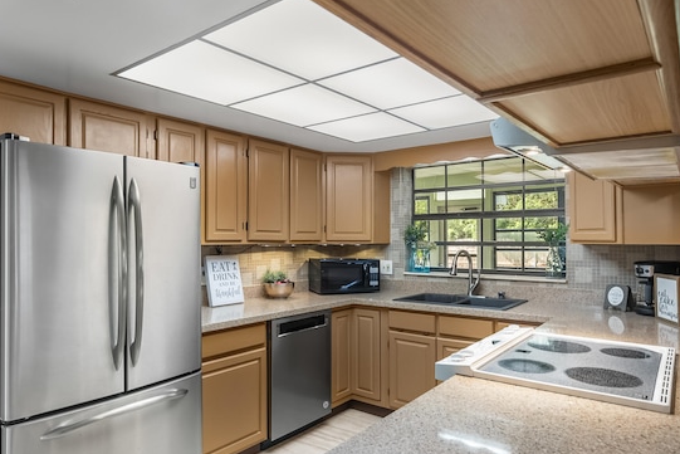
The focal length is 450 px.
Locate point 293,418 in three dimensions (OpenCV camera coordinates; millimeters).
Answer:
(-319, 1307, 3038)

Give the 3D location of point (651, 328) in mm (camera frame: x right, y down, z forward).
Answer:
(1506, 493, 2177)

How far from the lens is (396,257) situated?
4.10 metres

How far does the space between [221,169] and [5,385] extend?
178 cm

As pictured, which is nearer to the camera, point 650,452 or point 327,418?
point 650,452

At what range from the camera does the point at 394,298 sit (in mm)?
3570

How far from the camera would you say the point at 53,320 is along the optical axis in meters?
1.71

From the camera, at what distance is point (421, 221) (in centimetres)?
408

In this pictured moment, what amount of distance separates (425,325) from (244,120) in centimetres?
187

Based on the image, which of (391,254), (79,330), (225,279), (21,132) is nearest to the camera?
(79,330)

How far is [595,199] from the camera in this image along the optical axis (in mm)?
2809

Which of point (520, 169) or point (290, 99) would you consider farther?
point (520, 169)

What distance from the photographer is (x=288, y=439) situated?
3038 mm

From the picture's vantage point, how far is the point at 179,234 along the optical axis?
218 centimetres

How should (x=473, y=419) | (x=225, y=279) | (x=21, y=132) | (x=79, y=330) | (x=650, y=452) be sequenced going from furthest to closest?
(x=225, y=279) → (x=21, y=132) → (x=79, y=330) → (x=473, y=419) → (x=650, y=452)

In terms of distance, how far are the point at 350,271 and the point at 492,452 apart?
2.92 m

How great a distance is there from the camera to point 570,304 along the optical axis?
3.13 m

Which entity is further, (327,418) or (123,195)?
(327,418)

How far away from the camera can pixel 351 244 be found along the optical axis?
3963 mm

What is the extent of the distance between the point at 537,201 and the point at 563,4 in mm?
3137

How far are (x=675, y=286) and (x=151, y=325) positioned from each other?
2499mm

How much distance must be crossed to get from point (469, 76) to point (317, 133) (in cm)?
241

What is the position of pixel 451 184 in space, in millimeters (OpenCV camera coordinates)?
(982, -375, 3956)
